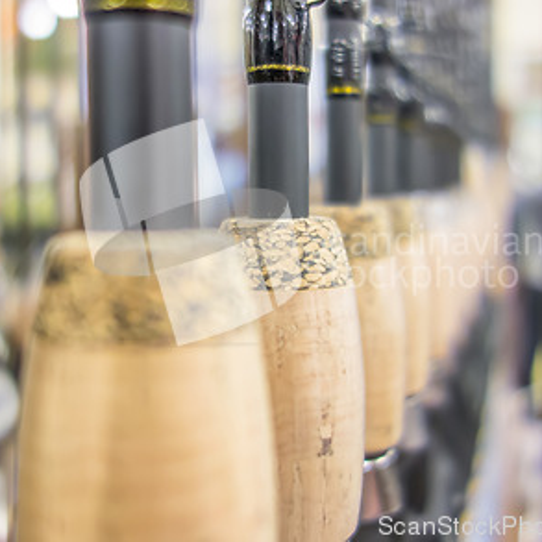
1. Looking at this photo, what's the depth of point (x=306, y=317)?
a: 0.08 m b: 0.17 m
b
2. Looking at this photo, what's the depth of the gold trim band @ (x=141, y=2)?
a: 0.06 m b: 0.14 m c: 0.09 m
b
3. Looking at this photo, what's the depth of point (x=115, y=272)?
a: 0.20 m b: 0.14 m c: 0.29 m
b
